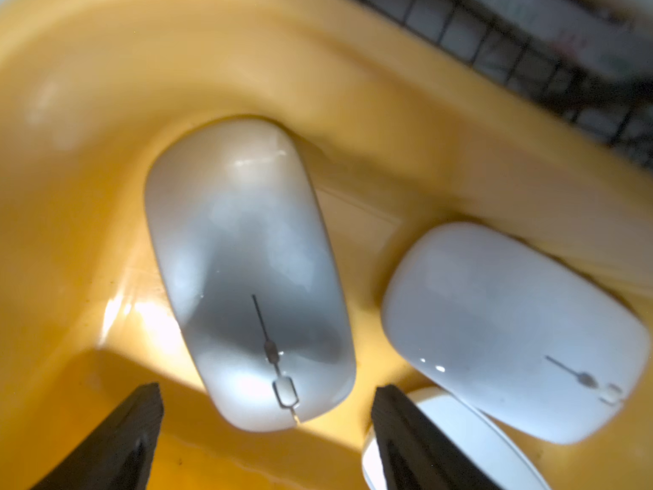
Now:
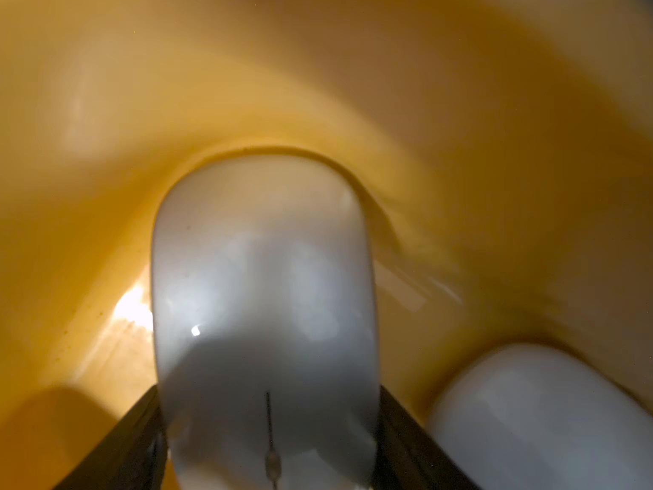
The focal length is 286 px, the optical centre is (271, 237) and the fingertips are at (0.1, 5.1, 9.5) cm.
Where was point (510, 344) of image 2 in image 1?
[434, 230]
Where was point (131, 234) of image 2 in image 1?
[120, 211]
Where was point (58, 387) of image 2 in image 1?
[91, 349]
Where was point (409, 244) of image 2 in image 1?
[343, 170]
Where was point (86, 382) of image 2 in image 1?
[113, 342]
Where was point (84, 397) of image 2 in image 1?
[115, 355]
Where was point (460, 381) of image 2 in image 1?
[400, 269]
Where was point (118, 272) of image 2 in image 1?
[118, 245]
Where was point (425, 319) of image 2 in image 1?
[369, 234]
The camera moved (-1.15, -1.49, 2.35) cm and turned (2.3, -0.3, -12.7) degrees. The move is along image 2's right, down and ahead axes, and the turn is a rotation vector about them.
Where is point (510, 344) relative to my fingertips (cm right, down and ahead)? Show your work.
Same point in image 1: (434, 230)
Lens distortion: small
Corrected for the turn = (434, 230) rotated by (-2.3, 0.3, 12.7) degrees = (433, 278)
Parallax in x = 433 - 510 = -77 px
Pixels from centre = 433 - 271 = 162 px
Depth = (focal length × move right - pixels from centre × move ahead) / parallax = (286 × (-1.15) - 162 × 2.35) / (-77) = (-328.9 - 380.7) / (-77) = -709.6 / (-77) = 9.2 cm
Right of the camera ≈ 7.7 cm
Down from the camera ≈ 3.2 cm
From the fingertips = (right, down, depth) - fingertips = (7.7, 3.2, 9.2) - (0.1, 5.1, 9.5) = (7.6, -1.9, -0.3) cm
Between the fingers? no
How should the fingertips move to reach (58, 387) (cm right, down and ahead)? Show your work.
Same point in image 1: (91, 349)
Lens distortion: small
Corrected for the turn = (91, 349) rotated by (-2.3, 0.3, 12.7) degrees = (69, 319)
Parallax in y = 319 - 387 = -68 px
Pixels from centre = 319 - 237 = 82 px
Depth = (focal length × move down - pixels from centre × move ahead) / parallax = (286 × (-1.49) - 82 × 2.35) / (-68) = (-426.14 - 192.7) / (-68) = -618.84 / (-68) = 9.1 cm
Right of the camera ≈ -6.8 cm
Down from the camera ≈ 4.5 cm
From the fingertips = (right, down, depth) - fingertips = (-6.8, 4.5, 9.1) - (0.1, 5.1, 9.5) = (-6.9, -0.6, -0.4) cm
Between the fingers? no
